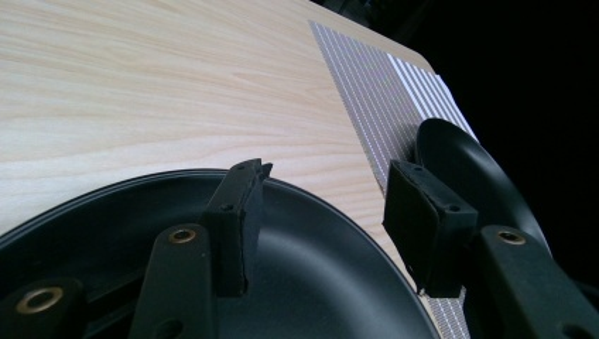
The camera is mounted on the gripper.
### From this vantage point, how far off is the dark plate near (x=318, y=283)? Tell me briefly.
16.1 centimeters or so.

### The spot at pixel (x=201, y=150): how much farther than the spot at pixel (x=233, y=253)? Tell me briefly.
11.3 centimeters behind.

### If I drew a straight line from the spot at pixel (x=144, y=78) to the dark plate near (x=318, y=283), how long would it be? Answer in a sentence.
That's roughly 16.0 centimeters.

### How far is the spot at pixel (x=297, y=154) from where the picture was taken? Tell me briefly.
Roughly 23.2 centimeters.

### Tell me the distance from the viewpoint to the spot at pixel (x=408, y=40). Answer in a sentence.
The depth is 140.8 centimeters.

